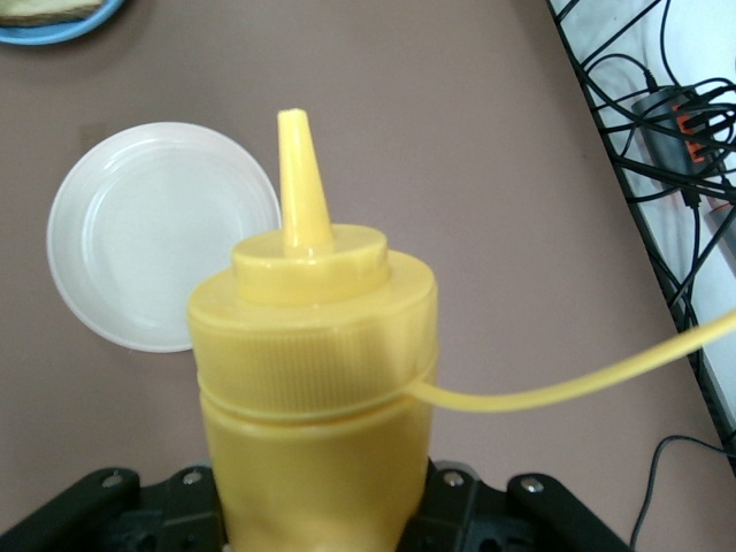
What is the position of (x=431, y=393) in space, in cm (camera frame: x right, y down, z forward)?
(4.5, 8.7, 33.3)

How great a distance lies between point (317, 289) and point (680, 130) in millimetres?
471

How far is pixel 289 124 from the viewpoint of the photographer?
0.093 m

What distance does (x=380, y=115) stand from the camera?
0.423 metres

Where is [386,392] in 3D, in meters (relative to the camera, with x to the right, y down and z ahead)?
(0.003, 0.022, 0.086)

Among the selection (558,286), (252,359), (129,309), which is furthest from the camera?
(558,286)

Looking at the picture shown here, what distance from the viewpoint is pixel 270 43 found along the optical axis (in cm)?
42.3

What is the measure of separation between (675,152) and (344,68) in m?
0.325

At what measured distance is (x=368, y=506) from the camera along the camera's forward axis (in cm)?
9.1

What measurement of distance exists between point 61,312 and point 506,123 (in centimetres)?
44.9

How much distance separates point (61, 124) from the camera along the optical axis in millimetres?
407

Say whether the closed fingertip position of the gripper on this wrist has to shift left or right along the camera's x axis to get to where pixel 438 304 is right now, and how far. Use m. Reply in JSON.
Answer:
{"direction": "right", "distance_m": 0.073}

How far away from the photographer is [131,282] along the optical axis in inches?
15.54

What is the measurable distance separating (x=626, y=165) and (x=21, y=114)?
57.4 cm

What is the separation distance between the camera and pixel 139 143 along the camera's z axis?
390mm

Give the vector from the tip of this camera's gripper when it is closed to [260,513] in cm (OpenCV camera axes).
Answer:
(-1.2, -1.1, -7.3)

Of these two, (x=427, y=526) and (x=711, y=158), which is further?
(x=711, y=158)

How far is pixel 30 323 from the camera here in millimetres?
393

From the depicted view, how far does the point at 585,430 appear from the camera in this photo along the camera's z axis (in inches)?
16.19

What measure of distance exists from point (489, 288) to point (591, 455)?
0.598 feet

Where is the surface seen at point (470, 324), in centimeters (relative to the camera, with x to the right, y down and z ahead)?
(9.3, 4.3, 41.3)

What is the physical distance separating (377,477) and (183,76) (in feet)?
1.432

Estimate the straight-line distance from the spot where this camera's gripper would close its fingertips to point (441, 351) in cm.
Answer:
25.7

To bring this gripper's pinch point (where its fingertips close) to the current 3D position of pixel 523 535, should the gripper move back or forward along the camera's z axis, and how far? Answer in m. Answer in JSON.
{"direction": "back", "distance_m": 0.069}

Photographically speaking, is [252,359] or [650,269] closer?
[252,359]

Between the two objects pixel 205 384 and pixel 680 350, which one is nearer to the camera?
pixel 205 384

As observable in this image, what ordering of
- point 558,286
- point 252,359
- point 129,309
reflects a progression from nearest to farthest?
point 252,359 < point 129,309 < point 558,286
